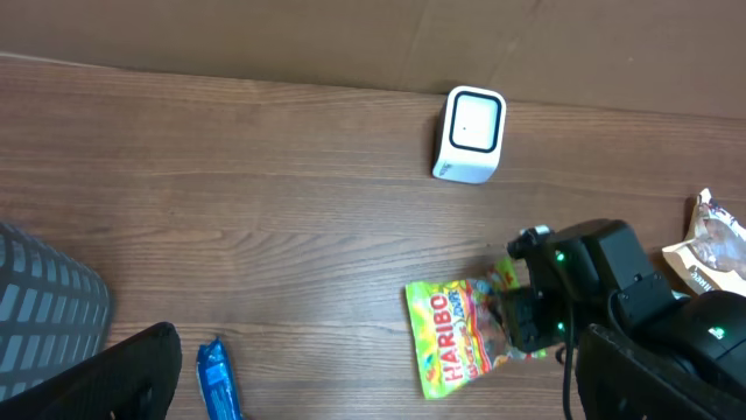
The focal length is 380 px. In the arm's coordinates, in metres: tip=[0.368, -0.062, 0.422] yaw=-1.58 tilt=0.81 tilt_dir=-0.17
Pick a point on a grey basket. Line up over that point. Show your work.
Grey basket: at (55, 296)
Spot straight below the gripper: (318, 345)
Gap right in the image ≈ -0.238 m
Gap up in the image ≈ 0.038 m
Image right, in the arm's axes = (cos(yaw), sin(yaw)) = (cos(-1.58), sin(-1.58)) = (-0.009, -1.000)
Image up, in the arm's axes = (-sin(yaw), cos(yaw)) = (1.000, -0.009)
Move = gap right × image right + gap up × image up = -0.238 × (-0.009, -1.000) + 0.038 × (1.000, -0.009) = (0.040, 0.238) m
New position = tip + move = (0.368, -0.062) + (0.040, 0.238) = (0.408, 0.176) m
Length of the move = √(0.040² + 0.238²) = 0.241 m
Already lined up (within 0.02 m)? 0.241 ≥ 0.02, so no
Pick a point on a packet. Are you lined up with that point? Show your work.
Packet: at (462, 345)
Spot straight below the gripper: (318, 345)
Gap right in the image ≈ 0.189 m
Gap up in the image ≈ 0.001 m
Image right, in the arm's axes = (cos(yaw), sin(yaw)) = (cos(-1.58), sin(-1.58)) = (-0.009, -1.000)
Image up, in the arm's axes = (-sin(yaw), cos(yaw)) = (1.000, -0.009)
Move = gap right × image right + gap up × image up = 0.189 × (-0.009, -1.000) + 0.001 × (1.000, -0.009) = (-0.001, -0.189) m
New position = tip + move = (0.368, -0.062) + (-0.001, -0.189) = (0.367, -0.251) m
Length of the move = √((-0.001)² + (-0.189)²) = 0.189 m
Lined up (within 0.02 m)? 0.189 ≥ 0.02, so no
